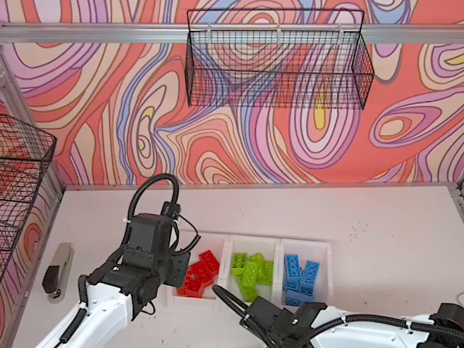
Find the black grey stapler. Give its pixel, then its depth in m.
(57, 273), 0.997 m
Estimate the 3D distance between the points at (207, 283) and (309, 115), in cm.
50.8
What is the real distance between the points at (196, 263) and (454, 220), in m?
0.725
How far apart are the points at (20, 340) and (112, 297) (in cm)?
52.9
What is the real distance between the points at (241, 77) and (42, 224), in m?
0.681
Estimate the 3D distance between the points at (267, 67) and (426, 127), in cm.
47.0
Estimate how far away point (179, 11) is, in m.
0.912
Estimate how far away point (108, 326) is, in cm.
54.6
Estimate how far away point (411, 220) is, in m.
1.180
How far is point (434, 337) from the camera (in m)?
0.513
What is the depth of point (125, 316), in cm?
57.5
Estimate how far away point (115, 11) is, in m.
0.914
